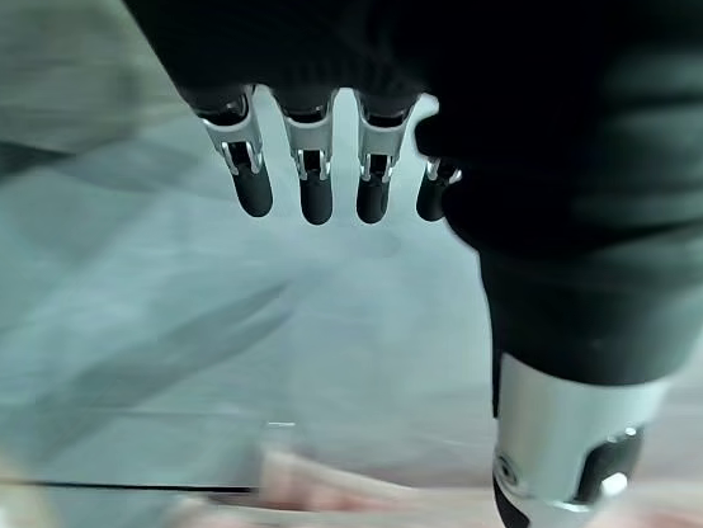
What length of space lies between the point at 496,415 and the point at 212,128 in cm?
12.2

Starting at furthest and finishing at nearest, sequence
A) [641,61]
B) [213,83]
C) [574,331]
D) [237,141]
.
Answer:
[237,141] > [213,83] > [574,331] > [641,61]

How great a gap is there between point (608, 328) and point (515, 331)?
0.014 meters

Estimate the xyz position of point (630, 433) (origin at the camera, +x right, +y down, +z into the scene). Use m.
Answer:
(0.054, 0.033, 0.072)

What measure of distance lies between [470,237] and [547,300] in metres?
0.016

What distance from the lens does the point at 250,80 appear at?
0.087m

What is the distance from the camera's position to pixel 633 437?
0.074 m

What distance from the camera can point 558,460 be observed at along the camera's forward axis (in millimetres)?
76

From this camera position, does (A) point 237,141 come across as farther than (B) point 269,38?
Yes

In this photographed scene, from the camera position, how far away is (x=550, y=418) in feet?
0.239

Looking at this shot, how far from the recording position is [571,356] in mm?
64

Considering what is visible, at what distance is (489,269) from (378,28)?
4.0 cm

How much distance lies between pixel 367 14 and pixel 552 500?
10.2 cm

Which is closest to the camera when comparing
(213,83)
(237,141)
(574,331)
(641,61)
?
(641,61)

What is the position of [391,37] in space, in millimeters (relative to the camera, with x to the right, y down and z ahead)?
(6, -32, 60)

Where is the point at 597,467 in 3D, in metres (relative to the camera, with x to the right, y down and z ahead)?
(0.050, 0.041, 0.075)

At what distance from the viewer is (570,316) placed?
61 mm

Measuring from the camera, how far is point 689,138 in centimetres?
4.6

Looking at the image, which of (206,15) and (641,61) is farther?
(206,15)

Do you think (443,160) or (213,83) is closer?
(443,160)

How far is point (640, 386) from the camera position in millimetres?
66

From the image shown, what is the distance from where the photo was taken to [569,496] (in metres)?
0.082

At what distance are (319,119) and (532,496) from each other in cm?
12.2
